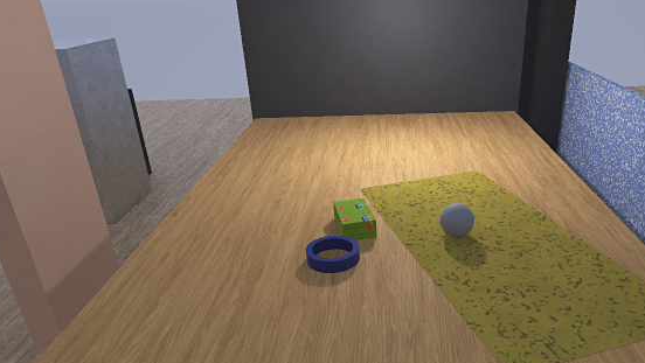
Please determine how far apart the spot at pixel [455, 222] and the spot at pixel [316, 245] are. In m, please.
0.27
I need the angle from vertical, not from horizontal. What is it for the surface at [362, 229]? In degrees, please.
0
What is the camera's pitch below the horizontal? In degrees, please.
21
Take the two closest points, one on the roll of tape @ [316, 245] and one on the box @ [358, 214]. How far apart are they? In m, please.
0.02
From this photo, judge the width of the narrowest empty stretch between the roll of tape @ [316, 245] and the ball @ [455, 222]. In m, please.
0.17
